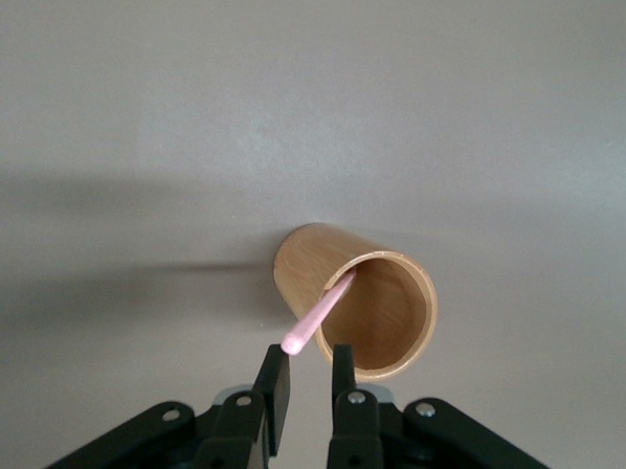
Question: How far are the gripper fingertips from the wooden cup? (in mm)
Answer: Approx. 135 millimeters

Question: In the end effector's frame, what displacement reaches the pale pink chopstick? (in mm)
Answer: Left by 5 millimeters; up by 15 millimeters; back by 7 millimeters

